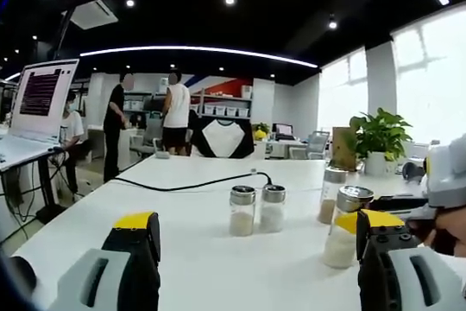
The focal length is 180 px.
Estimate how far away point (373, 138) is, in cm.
80.8
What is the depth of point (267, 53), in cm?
357.9
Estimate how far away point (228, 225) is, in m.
0.326
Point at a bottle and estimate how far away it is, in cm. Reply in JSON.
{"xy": [335, 175], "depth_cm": 34.3}
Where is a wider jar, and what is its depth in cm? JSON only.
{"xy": [242, 194], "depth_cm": 29.0}
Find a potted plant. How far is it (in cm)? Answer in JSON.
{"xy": [380, 136], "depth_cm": 75.5}
